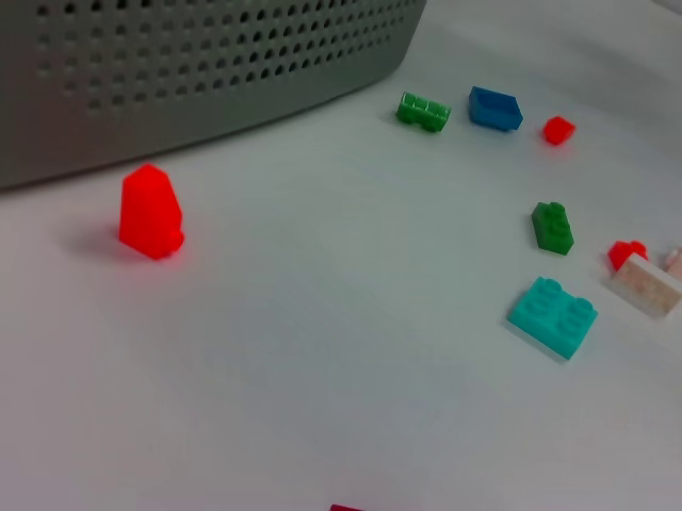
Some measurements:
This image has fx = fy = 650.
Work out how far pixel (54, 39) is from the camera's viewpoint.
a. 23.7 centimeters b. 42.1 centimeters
a.

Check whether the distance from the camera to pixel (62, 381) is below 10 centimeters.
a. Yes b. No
b.

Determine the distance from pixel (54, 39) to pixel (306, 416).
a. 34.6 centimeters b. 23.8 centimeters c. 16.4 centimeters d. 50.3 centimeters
c.

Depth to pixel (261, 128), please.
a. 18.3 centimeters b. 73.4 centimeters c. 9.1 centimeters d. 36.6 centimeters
d.

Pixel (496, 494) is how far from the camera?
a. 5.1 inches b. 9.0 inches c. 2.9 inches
b.

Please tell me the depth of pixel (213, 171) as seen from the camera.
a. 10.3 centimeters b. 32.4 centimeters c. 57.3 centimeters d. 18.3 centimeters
b.

